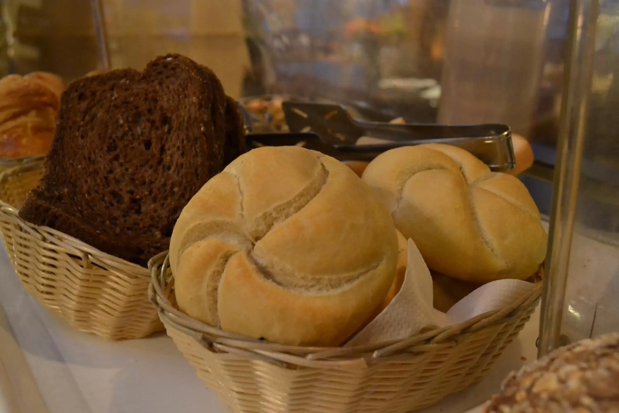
The width of the crusty bread roll @ (285, 249) is 10 cm.
The dark rye bread slice @ (134, 155) is roughly 10 cm across.
Checking the metal tongs against the woven wicker basket rim @ (312, 354), the one with less depth is the woven wicker basket rim.
Seen from the camera, of the dark rye bread slice @ (134, 155) and the crusty bread roll @ (285, 249) the further one is the dark rye bread slice.
The range from the camera to the white paper napkin @ (422, 308) is 29 cm.
